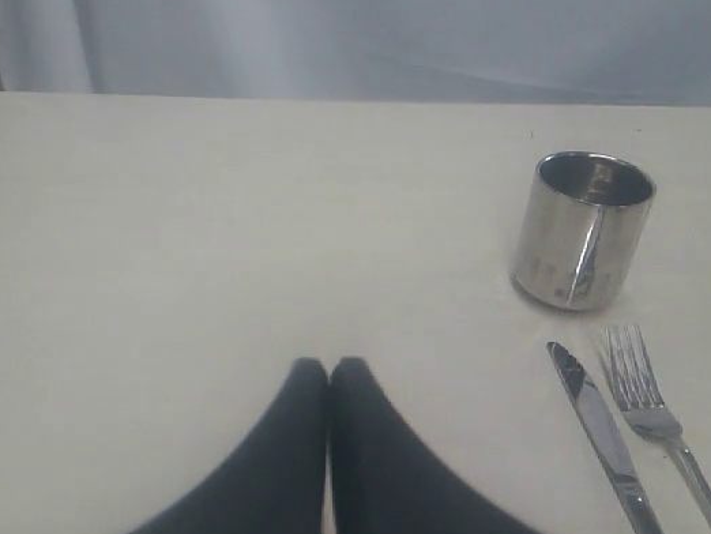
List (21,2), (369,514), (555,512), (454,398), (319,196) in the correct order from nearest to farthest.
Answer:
(369,514), (555,512), (454,398), (319,196), (21,2)

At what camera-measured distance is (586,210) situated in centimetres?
37.8

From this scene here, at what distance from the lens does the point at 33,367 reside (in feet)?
1.201

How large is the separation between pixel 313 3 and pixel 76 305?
0.497m

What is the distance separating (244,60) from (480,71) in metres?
0.288

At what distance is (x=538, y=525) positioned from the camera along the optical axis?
304mm

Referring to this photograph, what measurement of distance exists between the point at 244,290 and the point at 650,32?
2.069 feet

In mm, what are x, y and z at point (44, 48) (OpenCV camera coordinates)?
(-356, -250, 754)

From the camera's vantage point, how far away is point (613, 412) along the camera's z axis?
0.359 m

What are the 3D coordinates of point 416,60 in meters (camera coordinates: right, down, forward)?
(0.074, -0.252, 0.814)

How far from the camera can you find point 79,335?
38.6 cm

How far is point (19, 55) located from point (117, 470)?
2.052ft

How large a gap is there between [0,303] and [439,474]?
39.8cm

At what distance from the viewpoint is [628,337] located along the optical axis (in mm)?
403

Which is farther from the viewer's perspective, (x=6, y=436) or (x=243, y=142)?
(x=243, y=142)

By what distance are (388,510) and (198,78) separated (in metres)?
0.804

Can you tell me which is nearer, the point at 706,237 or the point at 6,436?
the point at 6,436

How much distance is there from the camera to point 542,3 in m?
0.775

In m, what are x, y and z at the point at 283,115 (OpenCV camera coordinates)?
(-0.071, -0.150, 0.655)

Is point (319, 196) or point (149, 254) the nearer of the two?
point (149, 254)

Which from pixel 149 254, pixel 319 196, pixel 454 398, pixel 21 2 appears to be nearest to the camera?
pixel 454 398

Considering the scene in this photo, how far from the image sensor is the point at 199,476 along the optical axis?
31.3cm

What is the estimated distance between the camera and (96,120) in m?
0.618
